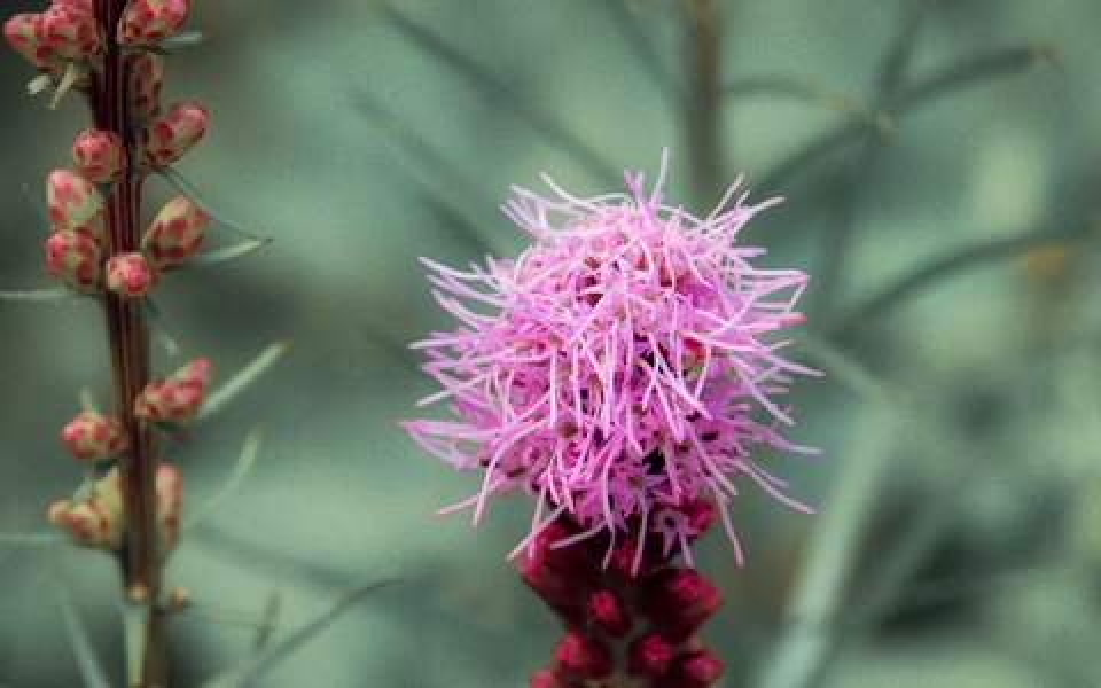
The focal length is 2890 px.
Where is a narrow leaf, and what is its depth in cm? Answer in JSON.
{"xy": [810, 97], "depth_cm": 38.9}
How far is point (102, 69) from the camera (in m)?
0.280
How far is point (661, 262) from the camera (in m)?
0.299
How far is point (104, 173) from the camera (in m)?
0.278
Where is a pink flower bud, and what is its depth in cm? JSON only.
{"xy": [168, 505], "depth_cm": 30.6}
